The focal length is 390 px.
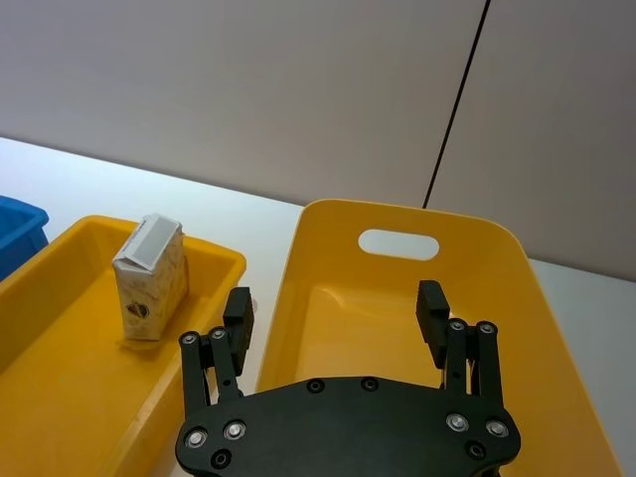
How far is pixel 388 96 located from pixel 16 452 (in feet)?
1.496

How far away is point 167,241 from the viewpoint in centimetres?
32.5

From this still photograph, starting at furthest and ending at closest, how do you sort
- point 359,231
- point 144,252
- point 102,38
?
point 102,38
point 359,231
point 144,252

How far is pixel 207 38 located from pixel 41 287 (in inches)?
12.26

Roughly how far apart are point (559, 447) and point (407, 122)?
13.05 inches

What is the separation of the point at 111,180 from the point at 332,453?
564 mm

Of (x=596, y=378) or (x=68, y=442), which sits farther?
(x=596, y=378)

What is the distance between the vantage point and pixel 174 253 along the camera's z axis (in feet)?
1.122

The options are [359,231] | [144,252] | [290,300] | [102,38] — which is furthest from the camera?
[102,38]

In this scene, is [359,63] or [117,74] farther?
[117,74]

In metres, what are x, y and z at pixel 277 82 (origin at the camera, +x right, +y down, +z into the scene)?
(-0.049, -0.180, 0.454)

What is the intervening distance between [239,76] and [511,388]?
0.429 metres

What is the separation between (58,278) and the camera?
1.204ft

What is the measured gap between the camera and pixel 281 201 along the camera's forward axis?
1.871ft

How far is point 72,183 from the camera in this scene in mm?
540

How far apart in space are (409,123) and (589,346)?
31.8 centimetres

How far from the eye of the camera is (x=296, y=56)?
16.78 inches

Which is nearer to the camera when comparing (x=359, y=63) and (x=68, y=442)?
(x=68, y=442)

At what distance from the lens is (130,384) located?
33.2 cm

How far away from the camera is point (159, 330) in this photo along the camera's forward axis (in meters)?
0.355

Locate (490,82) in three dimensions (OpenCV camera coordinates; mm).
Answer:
(170, -154, 385)

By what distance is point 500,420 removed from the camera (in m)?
0.105

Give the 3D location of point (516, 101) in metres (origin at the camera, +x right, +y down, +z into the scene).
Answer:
(0.198, -0.137, 0.390)
